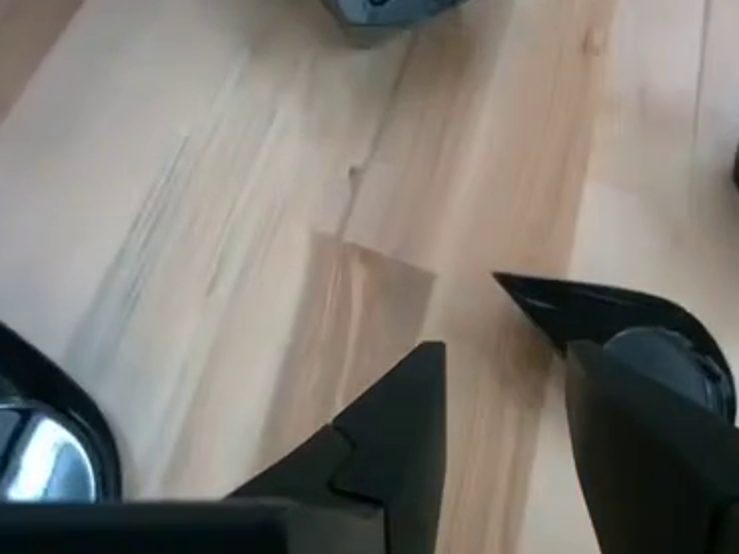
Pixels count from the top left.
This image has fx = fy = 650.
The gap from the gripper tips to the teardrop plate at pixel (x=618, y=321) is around 0.10 m.
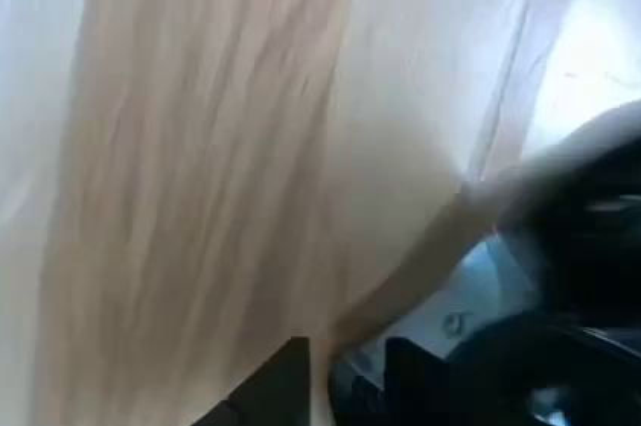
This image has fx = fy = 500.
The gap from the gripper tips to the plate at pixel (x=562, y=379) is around 0.07 m.
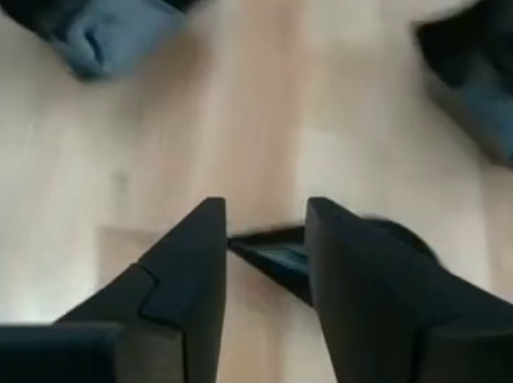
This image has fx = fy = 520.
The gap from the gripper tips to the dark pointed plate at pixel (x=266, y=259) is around 0.10 m.
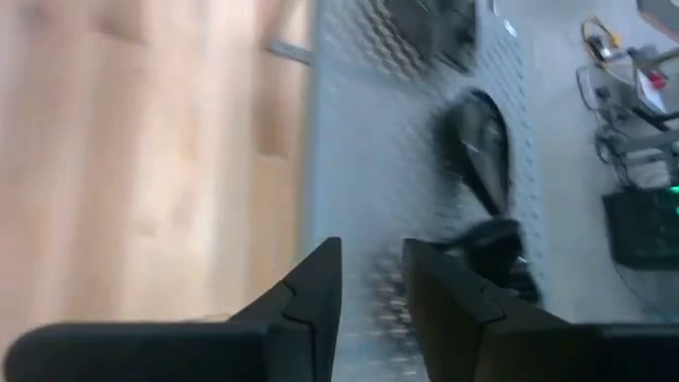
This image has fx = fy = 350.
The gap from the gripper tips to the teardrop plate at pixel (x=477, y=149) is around 0.16 m.
